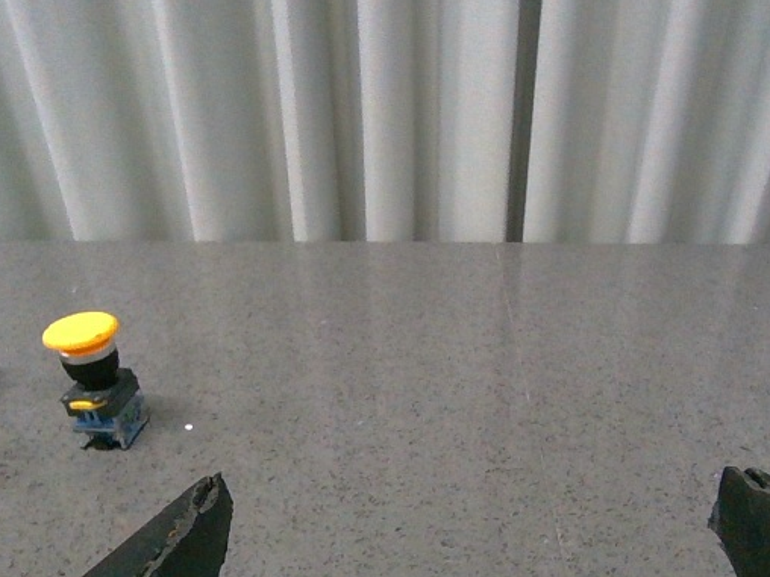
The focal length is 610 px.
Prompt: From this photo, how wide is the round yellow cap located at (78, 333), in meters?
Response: 0.040

